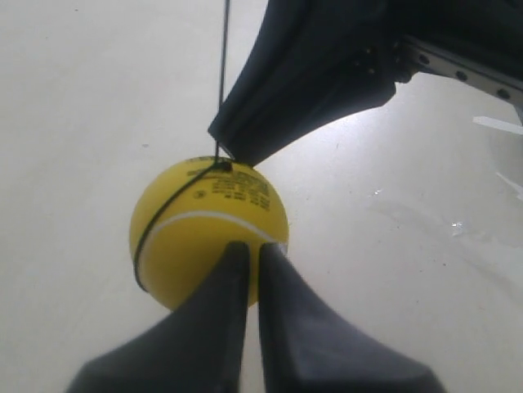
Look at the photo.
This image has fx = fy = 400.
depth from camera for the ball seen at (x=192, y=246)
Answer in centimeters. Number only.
12.2
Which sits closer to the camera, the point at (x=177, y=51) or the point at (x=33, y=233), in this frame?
point at (x=33, y=233)
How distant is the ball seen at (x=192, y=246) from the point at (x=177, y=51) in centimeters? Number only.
36.0
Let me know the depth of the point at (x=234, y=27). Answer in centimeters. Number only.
50.2
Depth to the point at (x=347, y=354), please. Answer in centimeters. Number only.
6.1
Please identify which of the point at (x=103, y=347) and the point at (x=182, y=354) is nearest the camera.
point at (x=182, y=354)
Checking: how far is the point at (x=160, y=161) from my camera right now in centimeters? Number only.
30.3
